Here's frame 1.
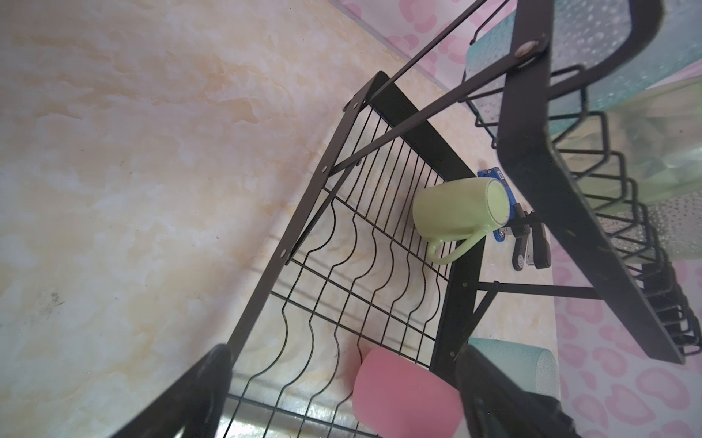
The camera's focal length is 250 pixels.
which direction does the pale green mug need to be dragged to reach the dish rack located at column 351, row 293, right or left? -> left
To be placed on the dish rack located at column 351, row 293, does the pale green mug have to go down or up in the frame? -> down
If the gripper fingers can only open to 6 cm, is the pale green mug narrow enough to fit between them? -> no
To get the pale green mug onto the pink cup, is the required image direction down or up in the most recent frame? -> down
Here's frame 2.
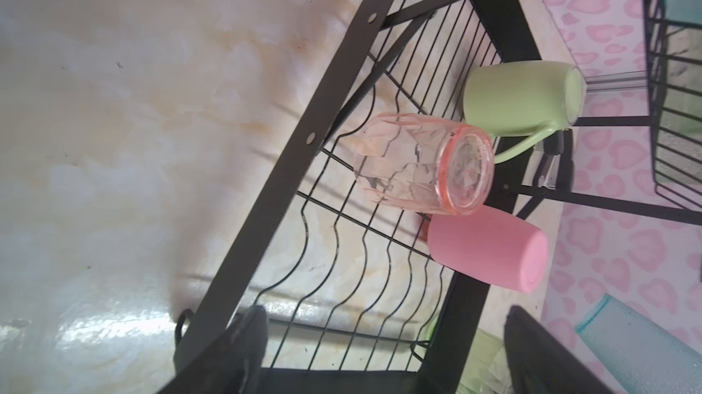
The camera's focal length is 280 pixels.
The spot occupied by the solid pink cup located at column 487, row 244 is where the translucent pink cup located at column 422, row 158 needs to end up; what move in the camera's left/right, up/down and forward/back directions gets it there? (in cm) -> right by 7.6 cm; down by 7.7 cm; forward by 8.0 cm
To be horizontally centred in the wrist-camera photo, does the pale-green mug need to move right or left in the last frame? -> left
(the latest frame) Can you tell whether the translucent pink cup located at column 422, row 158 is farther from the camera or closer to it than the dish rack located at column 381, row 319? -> closer
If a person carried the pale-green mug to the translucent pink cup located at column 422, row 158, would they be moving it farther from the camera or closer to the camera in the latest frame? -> closer
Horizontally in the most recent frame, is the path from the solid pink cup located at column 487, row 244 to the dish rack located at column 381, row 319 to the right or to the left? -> left
